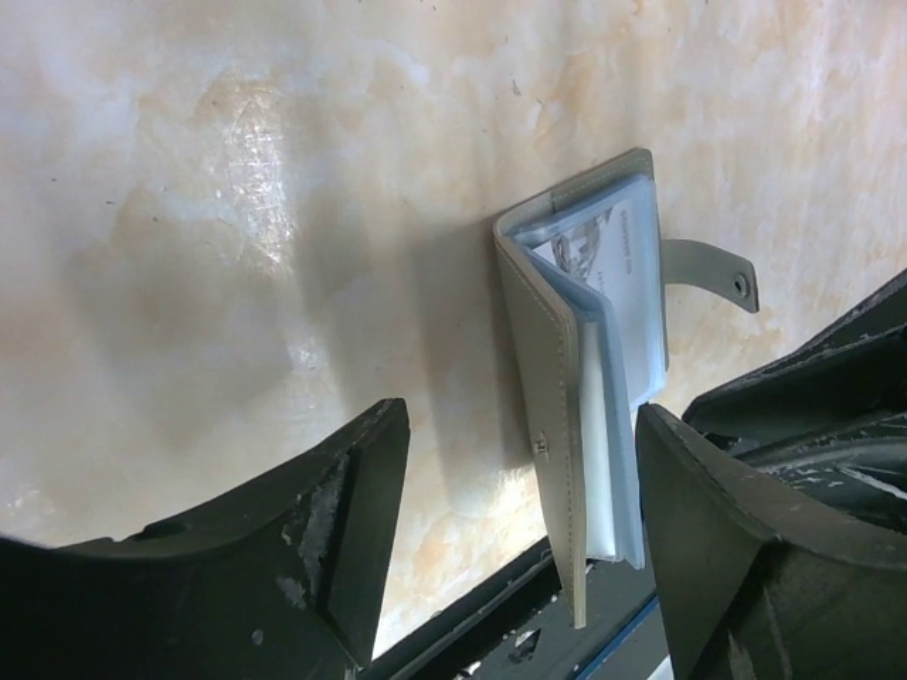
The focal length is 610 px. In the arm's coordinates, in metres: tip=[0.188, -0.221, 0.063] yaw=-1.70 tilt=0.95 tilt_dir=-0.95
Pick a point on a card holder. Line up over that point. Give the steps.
Card holder: pixel (593, 354)
Where the gripper would land: (396, 371)
Gap right in the image ≈ 0.015 m
Gap up in the image ≈ 0.015 m
Image right, in the arm's axes = (cos(yaw), sin(yaw)) = (cos(-1.70), sin(-1.70)) = (-0.129, -0.992)
Image up, in the arm's axes = (-sin(yaw), cos(yaw)) = (0.992, -0.129)
Move = gap right · image right + gap up · image up = 0.015 · (-0.129, -0.992) + 0.015 · (0.992, -0.129) = (0.013, -0.017) m
New position = tip + move = (0.188, -0.221) + (0.013, -0.017) = (0.201, -0.238) m
Length of the move = √(0.013² + (-0.017)²) = 0.021 m
Lined up already (within 0.02 m)? 0.021 ≥ 0.02, so no
